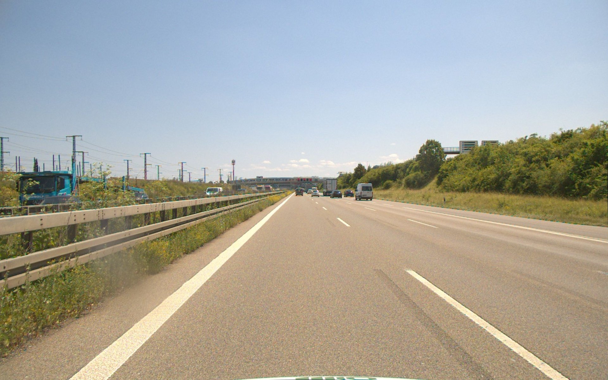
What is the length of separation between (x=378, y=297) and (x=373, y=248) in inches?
242

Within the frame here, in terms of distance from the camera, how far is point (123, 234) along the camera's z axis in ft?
29.2

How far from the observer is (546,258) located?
11659 mm

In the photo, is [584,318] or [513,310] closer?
[584,318]

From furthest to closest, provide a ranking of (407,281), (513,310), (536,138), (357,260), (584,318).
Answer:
1. (536,138)
2. (357,260)
3. (407,281)
4. (513,310)
5. (584,318)

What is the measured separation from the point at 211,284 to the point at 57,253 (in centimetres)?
250

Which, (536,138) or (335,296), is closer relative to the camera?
(335,296)

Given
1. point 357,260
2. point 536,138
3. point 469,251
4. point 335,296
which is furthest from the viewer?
point 536,138

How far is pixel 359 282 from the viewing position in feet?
27.7

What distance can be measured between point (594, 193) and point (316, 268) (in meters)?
32.5

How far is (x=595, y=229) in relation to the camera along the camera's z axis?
830 inches

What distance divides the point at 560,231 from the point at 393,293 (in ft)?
47.5

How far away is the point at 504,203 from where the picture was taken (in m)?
42.8

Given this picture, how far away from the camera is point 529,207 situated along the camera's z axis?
124ft

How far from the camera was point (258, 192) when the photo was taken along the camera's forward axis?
45.7m

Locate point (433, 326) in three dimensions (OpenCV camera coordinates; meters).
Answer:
(1.41, 1.49, 5.76)

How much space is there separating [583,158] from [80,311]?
4186cm

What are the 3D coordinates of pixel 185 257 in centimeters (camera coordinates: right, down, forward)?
(-276, 151, 1137)

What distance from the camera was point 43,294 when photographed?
5684 mm

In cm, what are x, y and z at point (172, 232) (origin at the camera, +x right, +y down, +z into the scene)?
(-328, 106, 1232)

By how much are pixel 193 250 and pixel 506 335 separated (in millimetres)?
8460

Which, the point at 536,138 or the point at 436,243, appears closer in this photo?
the point at 436,243

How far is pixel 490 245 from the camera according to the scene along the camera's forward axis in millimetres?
14390
